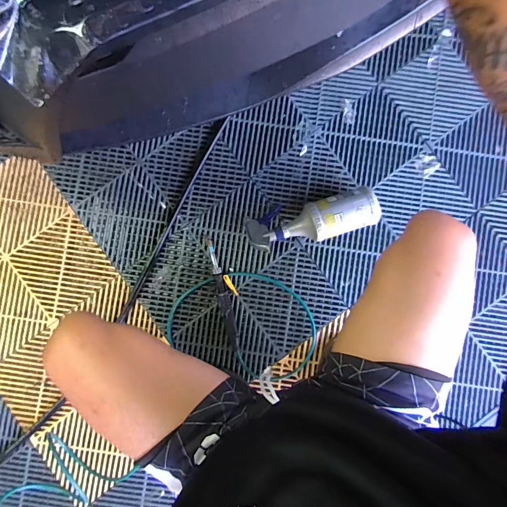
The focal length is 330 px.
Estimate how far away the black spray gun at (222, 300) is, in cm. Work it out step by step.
Endpoints: (208, 236), (236, 352)
Physical size ≈ 28.4 cm
Size in the image = √((236 - 208)² + (352 - 236)²) = 119 px
Depth = focal length · physical size / size in the image = 330 · 28.4 / 119 = 78.8 cm
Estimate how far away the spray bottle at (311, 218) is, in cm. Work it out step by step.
Endpoints: (249, 239), (379, 203)
Physical size ≈ 31.5 cm
Size in the image = √((379 - 249)² + (239 - 203)²) = 135 px
Depth = focal length · physical size / size in the image = 330 · 31.5 / 135 = 77.0 cm
